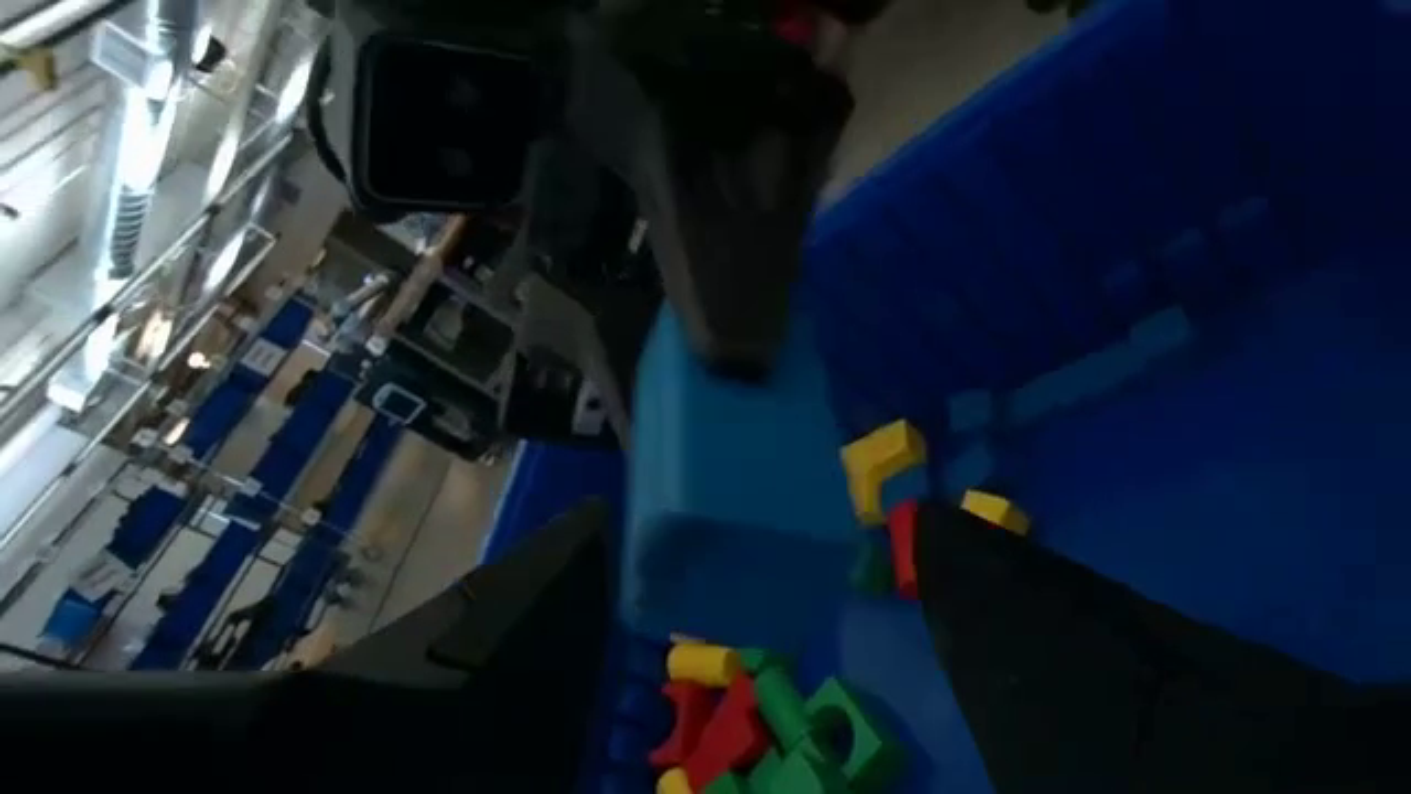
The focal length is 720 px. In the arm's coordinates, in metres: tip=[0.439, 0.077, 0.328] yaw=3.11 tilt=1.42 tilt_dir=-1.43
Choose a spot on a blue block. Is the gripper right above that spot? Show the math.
Blue block: at (741, 528)
Going straight down, the gripper lands at: (776, 527)
Error right in the image ≈ -0.001 m
Error up in the image ≈ -0.004 m
Image right, in the arm's axes = (cos(yaw), sin(yaw)) = (cos(3.11), sin(3.11)) = (-1.000, 0.032)
Image up, in the arm's axes = (-sin(yaw), cos(yaw)) = (-0.032, -1.000)
Move = error right * image right + error up * image up = -0.001 * (-1.000, 0.032) + (-0.004) * (-0.032, -1.000) = (0.001, 0.004) m
Target = tip + move = (0.439, 0.077) + (0.001, 0.004) = (0.440, 0.081) m
Length of the move = sqrt(0.001^2 + 0.004^2) = 0.004 m
Lined up (within 0.02 m)? 0.004 < 0.02, so yes
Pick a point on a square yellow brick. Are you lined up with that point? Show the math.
Square yellow brick: at (885, 453)
Going straight down, the gripper lands at: (776, 527)
Error right in the image ≈ -0.094 m (measured parallel to the ground, though from here the point appears right of the landing spot)
Error up in the image ≈ 0.326 m
Image right, in the arm's axes = (cos(yaw), sin(yaw)) = (cos(3.11), sin(3.11)) = (-1.000, 0.032)
Image up, in the arm's axes = (-sin(yaw), cos(yaw)) = (-0.032, -1.000)
Move = error right * image right + error up * image up = -0.094 * (-1.000, 0.032) + 0.326 * (-0.032, -1.000) = (0.084, -0.329) m
Target = tip + move = (0.439, 0.077) + (0.084, -0.329) = (0.523, -0.252) m
Length of the move = sqrt(0.084^2 + (-0.329)^2) = 0.340 m
Lined up (within 0.02 m)? 0.340 >= 0.02, so no
